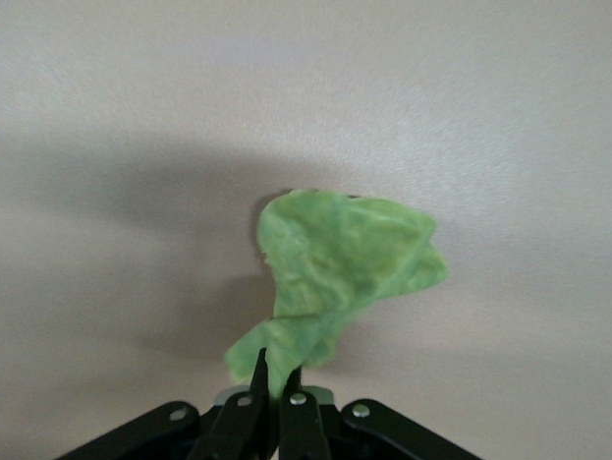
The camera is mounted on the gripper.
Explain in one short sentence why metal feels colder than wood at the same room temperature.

Metal conducts heat away from your skin faster than wood does.

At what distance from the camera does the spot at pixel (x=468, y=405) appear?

approximately 192 mm

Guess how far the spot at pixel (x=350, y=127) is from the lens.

approximately 172 mm

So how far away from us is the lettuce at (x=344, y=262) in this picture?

approximately 169 mm

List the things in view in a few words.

crumpled green leaf-like item, black gripper, plain pale surface

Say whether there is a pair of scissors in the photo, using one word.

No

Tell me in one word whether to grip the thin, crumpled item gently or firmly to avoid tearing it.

Gently

